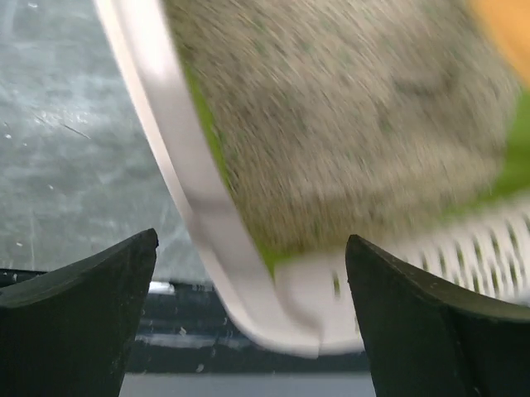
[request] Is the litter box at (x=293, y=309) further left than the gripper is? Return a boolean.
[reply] false
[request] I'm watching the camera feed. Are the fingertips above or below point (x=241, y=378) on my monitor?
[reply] above
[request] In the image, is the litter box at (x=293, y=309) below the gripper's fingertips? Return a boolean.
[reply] true
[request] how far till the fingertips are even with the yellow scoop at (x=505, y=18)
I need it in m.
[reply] 0.156 m
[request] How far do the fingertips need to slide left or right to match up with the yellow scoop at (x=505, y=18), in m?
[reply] right 0.168 m
